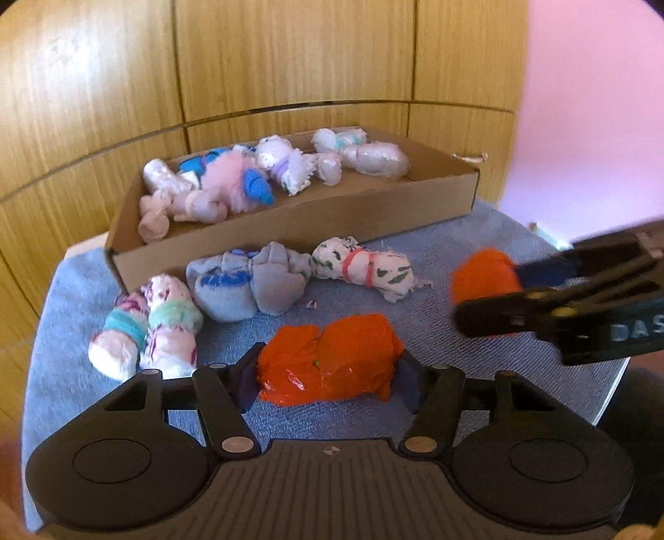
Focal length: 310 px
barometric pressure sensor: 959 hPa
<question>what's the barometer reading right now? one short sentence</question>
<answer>The barometer reads 959 hPa.</answer>
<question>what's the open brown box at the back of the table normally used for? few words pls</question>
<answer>storing or carrying things</answer>
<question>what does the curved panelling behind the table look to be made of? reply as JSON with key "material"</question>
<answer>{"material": "wood"}</answer>
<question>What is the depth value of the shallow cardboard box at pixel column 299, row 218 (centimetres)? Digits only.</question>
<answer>20.1</answer>
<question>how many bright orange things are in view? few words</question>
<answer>two orange things</answer>
